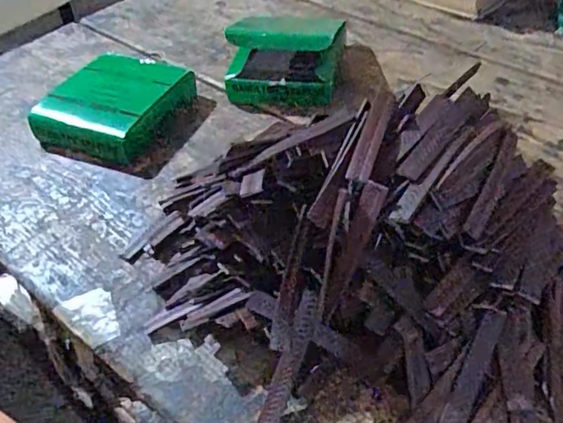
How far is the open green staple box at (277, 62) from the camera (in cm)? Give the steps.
Edge pixels: (224, 37), (345, 37)
Actual span ≈ 12.3 cm
Apparent span = 345 − 224 = 121 px
Focal length ≈ 540 px
Depth = focal length × actual span ÷ apparent span = 540 × 12.3 ÷ 121 = 54.9 cm
